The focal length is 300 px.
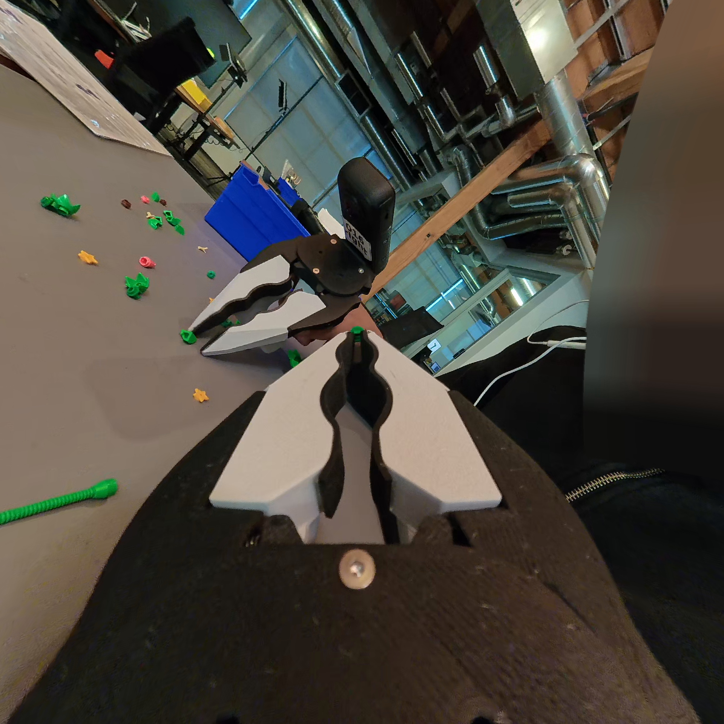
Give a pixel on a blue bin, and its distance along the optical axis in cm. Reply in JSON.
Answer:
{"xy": [250, 219], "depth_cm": 48.1}

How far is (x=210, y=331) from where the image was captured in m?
0.261

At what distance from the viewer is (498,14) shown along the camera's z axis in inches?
78.81

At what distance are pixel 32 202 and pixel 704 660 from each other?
1.500ft

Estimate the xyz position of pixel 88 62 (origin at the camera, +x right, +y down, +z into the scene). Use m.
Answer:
(-1.377, -1.508, 1.531)

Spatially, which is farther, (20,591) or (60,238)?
(60,238)

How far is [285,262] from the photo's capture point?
26.7 cm

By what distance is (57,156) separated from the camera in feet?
0.832

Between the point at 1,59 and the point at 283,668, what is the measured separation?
54.0 centimetres

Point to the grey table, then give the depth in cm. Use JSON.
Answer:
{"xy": [78, 372], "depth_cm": 14.1}

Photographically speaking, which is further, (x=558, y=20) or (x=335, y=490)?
(x=558, y=20)

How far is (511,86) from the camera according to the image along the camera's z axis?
246.3 cm

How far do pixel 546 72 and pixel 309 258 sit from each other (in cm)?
287.5

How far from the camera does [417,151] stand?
4.697 meters

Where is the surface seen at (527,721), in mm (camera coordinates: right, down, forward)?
(20, 43, 37)

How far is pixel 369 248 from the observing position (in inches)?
10.43

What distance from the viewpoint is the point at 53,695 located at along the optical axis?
0.041m

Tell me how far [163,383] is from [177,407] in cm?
1.8
